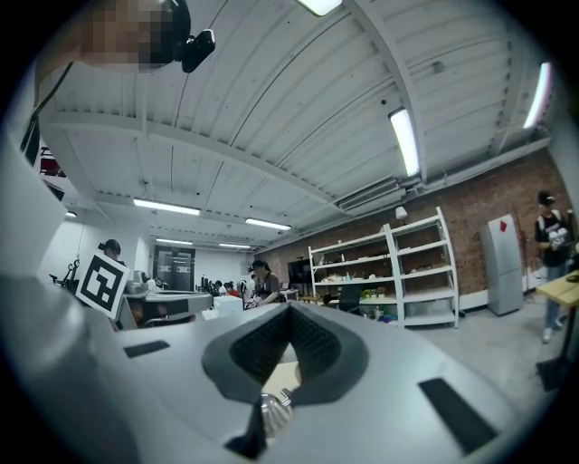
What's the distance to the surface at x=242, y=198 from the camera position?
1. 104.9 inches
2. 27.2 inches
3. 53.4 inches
1. 104.9 inches
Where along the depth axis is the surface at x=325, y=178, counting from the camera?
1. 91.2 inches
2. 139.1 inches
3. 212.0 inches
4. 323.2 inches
1. 91.2 inches
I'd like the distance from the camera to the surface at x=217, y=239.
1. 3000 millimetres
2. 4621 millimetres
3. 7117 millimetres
2. 4621 millimetres
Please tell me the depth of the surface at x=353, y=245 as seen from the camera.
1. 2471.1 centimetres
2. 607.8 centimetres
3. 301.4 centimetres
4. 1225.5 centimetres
3. 301.4 centimetres
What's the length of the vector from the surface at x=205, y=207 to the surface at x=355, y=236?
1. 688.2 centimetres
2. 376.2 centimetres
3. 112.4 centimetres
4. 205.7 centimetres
2. 376.2 centimetres
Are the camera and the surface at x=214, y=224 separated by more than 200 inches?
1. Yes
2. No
2. No
